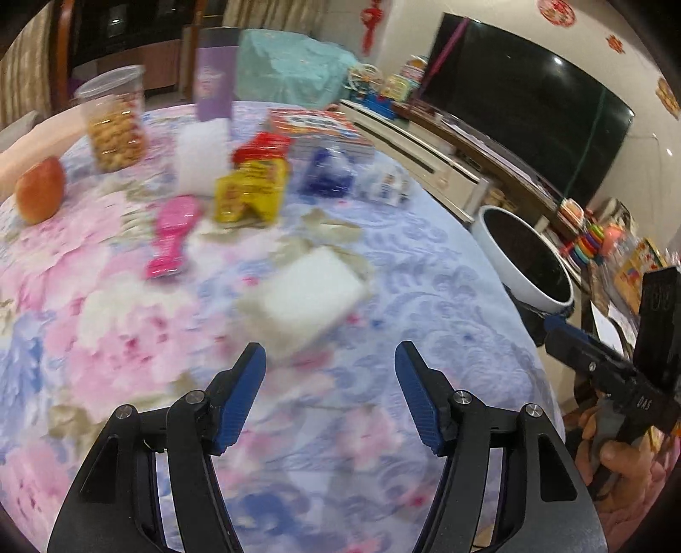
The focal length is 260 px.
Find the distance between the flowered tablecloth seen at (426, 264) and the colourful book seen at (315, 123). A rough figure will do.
32 centimetres.
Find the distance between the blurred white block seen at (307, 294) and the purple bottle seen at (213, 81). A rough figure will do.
33 centimetres.
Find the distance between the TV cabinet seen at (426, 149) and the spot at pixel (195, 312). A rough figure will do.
144 centimetres.
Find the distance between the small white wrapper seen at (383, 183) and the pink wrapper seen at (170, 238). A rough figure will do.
24 centimetres.
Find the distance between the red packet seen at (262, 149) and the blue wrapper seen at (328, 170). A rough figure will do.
8 centimetres.
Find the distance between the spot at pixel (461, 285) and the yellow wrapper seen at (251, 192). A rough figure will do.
22 centimetres.
